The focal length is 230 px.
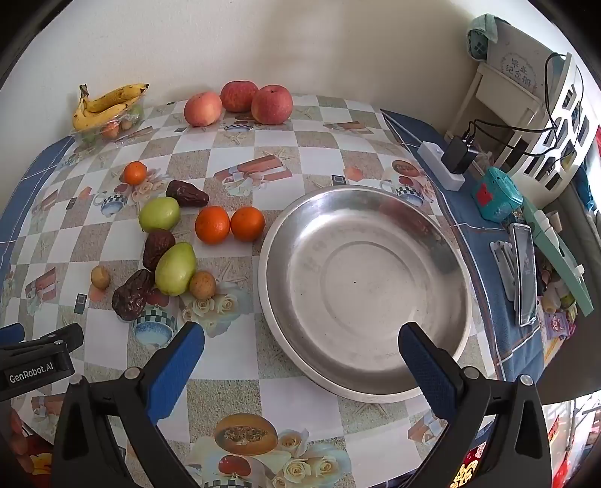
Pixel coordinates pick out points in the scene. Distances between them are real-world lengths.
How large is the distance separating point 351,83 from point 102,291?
2.080 feet

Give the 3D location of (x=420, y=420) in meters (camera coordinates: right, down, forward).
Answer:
(0.120, 0.171, 0.155)

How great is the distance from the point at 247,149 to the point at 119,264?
0.241 meters

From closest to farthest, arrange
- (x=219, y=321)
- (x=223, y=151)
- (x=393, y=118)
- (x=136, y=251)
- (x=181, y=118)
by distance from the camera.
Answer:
(x=219, y=321)
(x=136, y=251)
(x=223, y=151)
(x=181, y=118)
(x=393, y=118)

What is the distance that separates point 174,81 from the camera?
1.277ft

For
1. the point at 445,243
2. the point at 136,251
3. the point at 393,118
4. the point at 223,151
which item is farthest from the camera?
the point at 393,118

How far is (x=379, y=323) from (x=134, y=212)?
0.328 m

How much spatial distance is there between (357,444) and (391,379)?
70 mm

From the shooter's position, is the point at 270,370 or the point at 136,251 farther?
the point at 136,251

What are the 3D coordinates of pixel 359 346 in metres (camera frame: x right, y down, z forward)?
(0.056, 0.097, 0.199)

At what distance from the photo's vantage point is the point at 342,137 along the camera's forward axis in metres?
0.375

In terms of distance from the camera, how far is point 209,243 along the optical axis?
22.4cm

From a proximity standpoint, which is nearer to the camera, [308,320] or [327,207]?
[308,320]

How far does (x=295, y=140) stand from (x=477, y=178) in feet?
1.479

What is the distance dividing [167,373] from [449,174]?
1.531 feet

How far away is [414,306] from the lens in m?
0.229

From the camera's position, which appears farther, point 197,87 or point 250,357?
point 197,87

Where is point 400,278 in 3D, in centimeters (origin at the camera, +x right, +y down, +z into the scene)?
(11.5, 3.9, 24.5)

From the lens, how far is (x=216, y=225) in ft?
0.711

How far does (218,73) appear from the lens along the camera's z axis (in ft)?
1.327

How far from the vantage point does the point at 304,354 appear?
0.560ft

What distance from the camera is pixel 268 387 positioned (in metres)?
0.169

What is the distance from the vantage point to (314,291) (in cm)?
22.5
